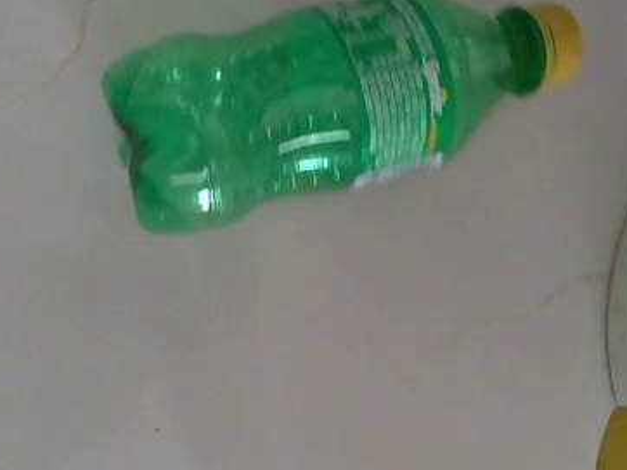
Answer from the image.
Would the green bottle @ 366,89 have to shift right in the image to move horizontally toward the yellow cap @ 558,26?
yes

Starting your eye at the yellow cap @ 558,26 in the image and moving it to the green bottle @ 366,89, does your gaze move left or right?
left

